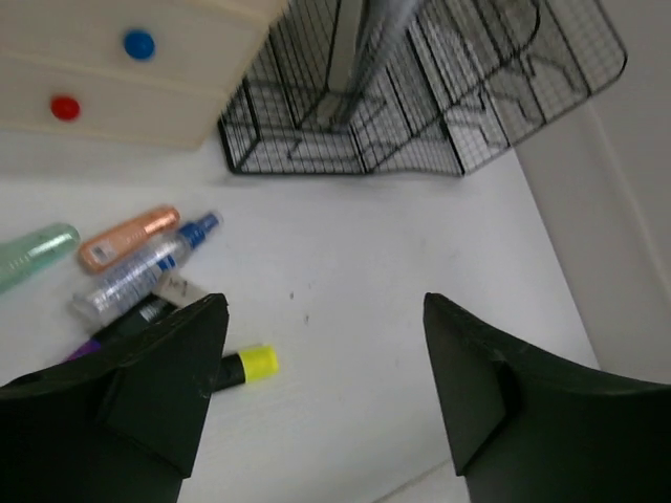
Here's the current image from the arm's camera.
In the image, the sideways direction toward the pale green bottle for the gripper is left.
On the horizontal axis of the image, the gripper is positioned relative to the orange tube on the right.
